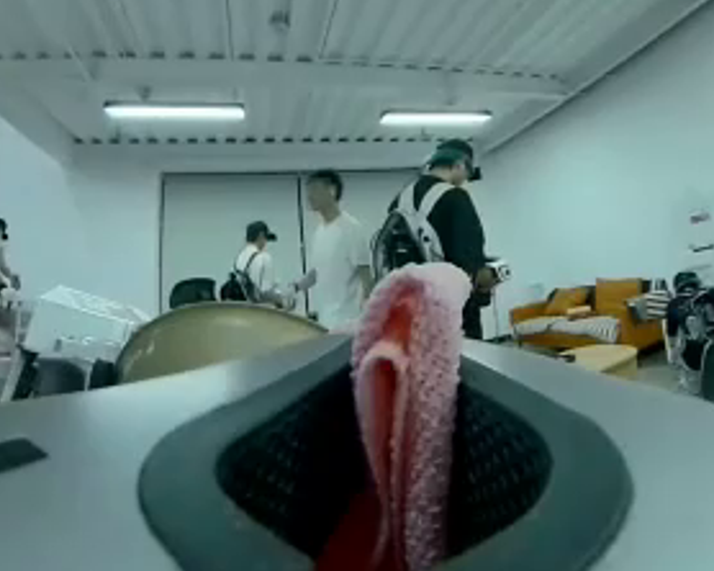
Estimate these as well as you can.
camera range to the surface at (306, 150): 4819 millimeters
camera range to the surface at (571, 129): 3662 millimeters
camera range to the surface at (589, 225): 3744 millimeters
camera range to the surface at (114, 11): 1986 millimeters
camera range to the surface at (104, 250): 4437 millimeters
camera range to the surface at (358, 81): 2999 millimeters
